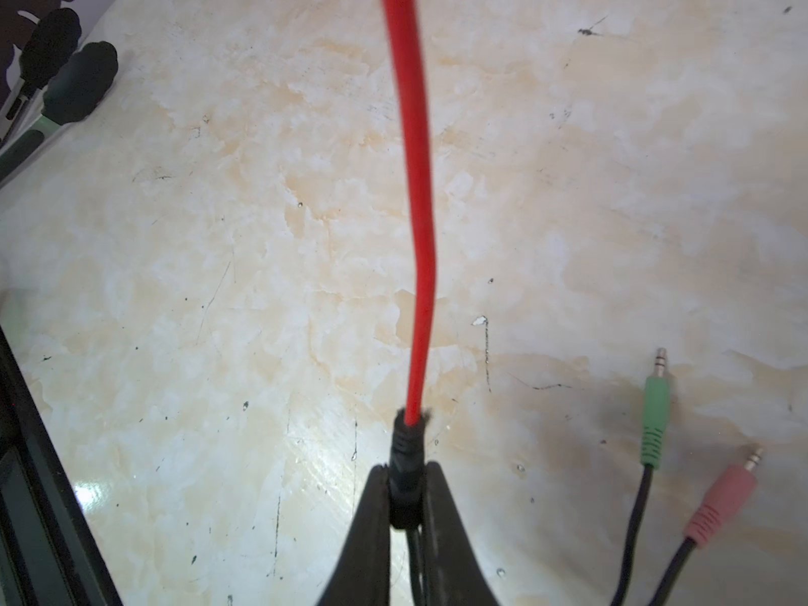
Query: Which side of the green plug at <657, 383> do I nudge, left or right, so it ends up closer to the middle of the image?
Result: Right
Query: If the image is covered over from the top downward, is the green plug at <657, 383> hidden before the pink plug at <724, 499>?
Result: Yes
